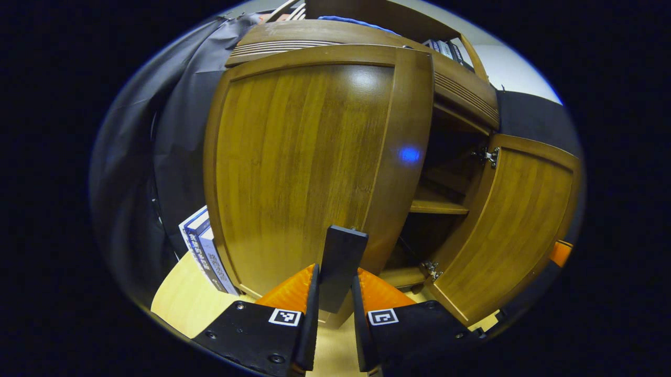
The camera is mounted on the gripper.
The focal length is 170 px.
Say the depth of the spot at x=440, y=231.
around 40.5 centimetres
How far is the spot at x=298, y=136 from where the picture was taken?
around 13.9 centimetres
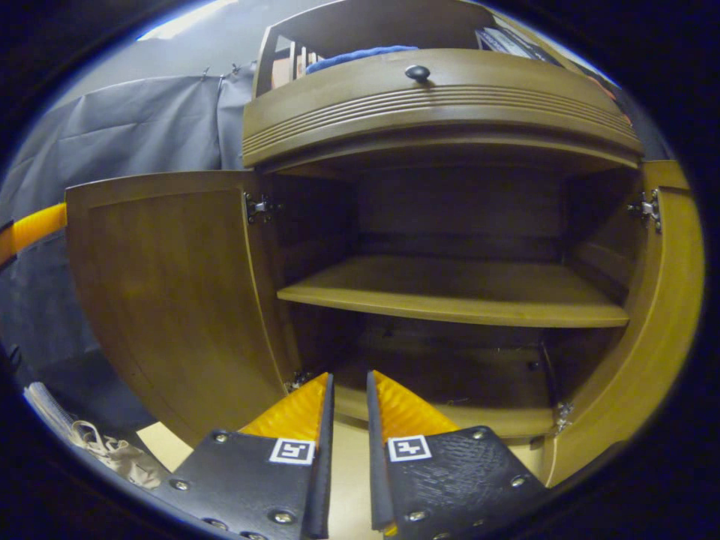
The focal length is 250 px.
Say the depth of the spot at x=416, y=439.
around 6.4 centimetres
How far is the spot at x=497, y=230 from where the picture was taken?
around 43.9 centimetres
